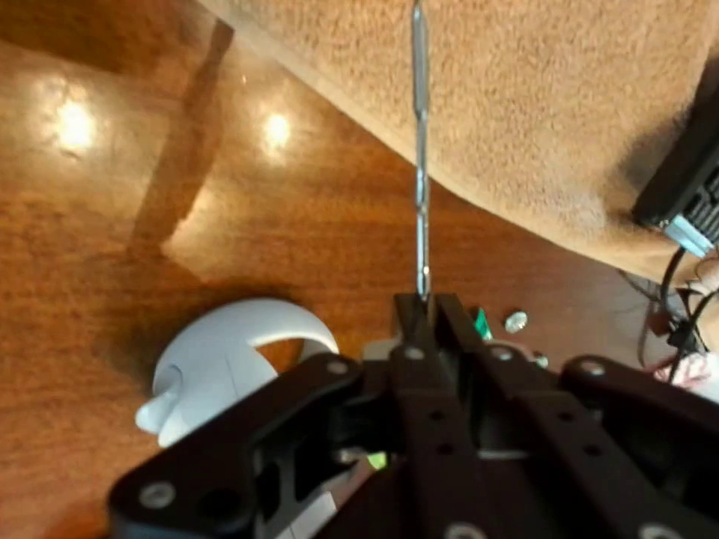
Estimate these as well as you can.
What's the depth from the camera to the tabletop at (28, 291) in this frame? approximately 8.0 in
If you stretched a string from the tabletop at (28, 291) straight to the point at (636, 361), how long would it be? approximately 23.7 in
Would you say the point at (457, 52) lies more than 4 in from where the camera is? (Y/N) Y
